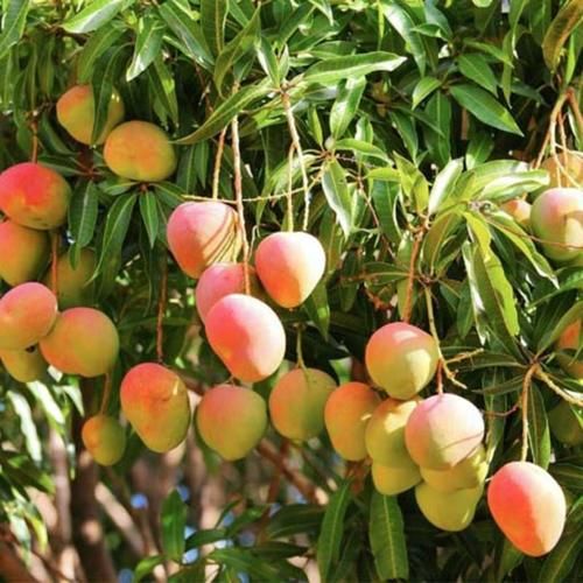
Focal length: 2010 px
Please tell me the depth of the red-blushed mango at pixel (527, 506) as seen from the camera. Answer: about 2.14 m
Camera distance of the green leaf at pixel (484, 107)? Answer: about 2.54 m
Check which of the surface at (32, 81) and the surface at (269, 273) is farther from the camera. Answer: the surface at (32, 81)
Tell me how far into the scene the surface at (429, 74) sits, measured from the camera. Answer: about 2.58 m
Is the surface at (150, 265) less than 6 m away from where the picture was taken? Reply YES or NO. Answer: YES
how far between the red-blushed mango at pixel (527, 506) and the green leaf at pixel (484, 107) Answer: about 0.62 m
